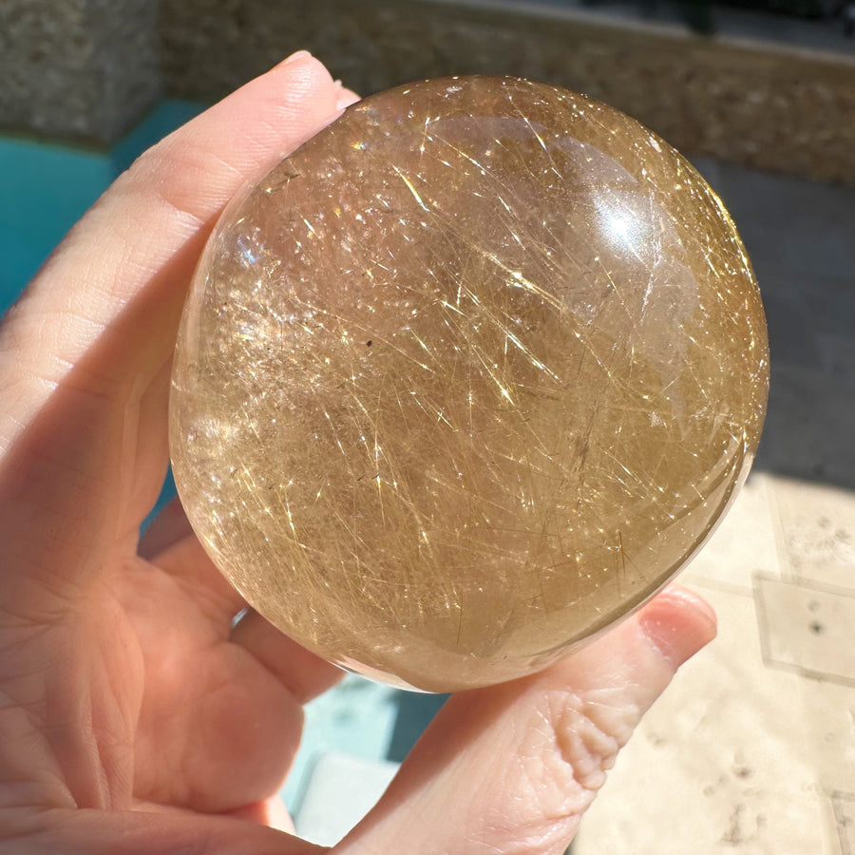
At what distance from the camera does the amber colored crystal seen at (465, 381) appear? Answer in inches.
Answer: Roughly 5.8 in from the viewpoint.
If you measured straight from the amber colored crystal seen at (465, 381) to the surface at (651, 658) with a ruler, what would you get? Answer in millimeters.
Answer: roughly 47 mm
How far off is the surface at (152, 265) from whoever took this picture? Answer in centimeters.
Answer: Close to 17.7 cm.
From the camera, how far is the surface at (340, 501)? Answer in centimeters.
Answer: Roughly 14.9 cm.
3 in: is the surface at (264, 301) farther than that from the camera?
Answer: yes
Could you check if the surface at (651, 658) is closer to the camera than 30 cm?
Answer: yes
